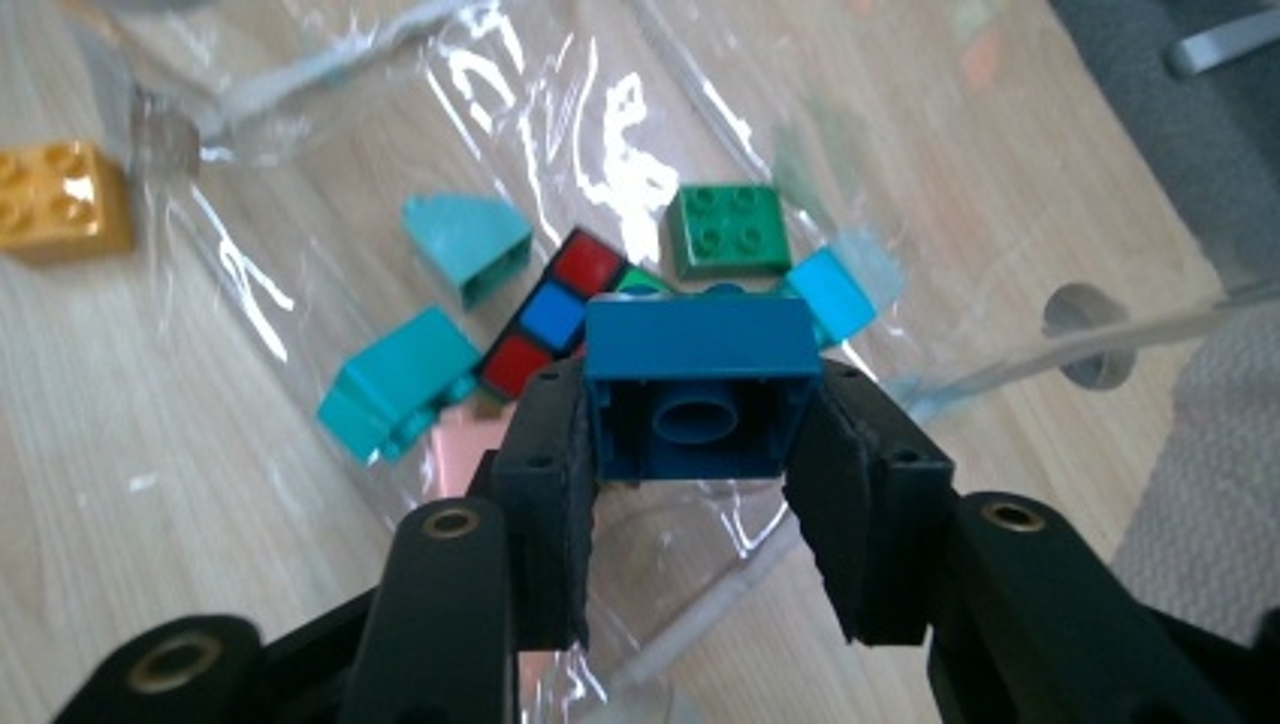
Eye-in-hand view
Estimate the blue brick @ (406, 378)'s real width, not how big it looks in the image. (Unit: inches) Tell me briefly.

The breadth of the blue brick @ (406, 378) is about 1.0 in.

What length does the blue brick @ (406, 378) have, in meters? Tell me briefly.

Judging from the image, the blue brick @ (406, 378) is about 0.040 m long.

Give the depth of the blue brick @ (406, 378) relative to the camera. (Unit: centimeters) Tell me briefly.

Measured from the camera, the blue brick @ (406, 378) is 15.9 cm away.

